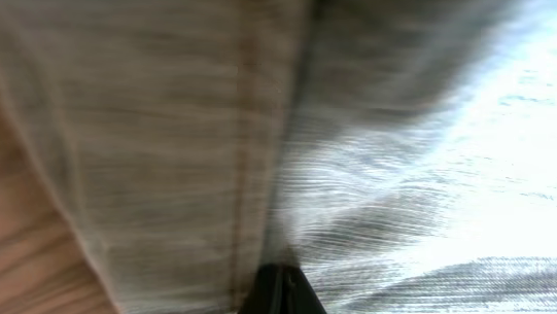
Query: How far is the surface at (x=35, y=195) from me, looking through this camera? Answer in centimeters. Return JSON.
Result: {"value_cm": 8}
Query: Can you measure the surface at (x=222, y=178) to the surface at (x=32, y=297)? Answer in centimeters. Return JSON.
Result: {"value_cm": 8}
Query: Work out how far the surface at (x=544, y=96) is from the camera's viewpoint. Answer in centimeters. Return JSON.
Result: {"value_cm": 7}
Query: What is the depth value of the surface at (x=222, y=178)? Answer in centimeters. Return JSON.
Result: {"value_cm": 8}
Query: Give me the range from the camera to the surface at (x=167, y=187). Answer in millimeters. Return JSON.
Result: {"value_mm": 79}
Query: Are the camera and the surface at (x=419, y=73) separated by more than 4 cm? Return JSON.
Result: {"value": true}
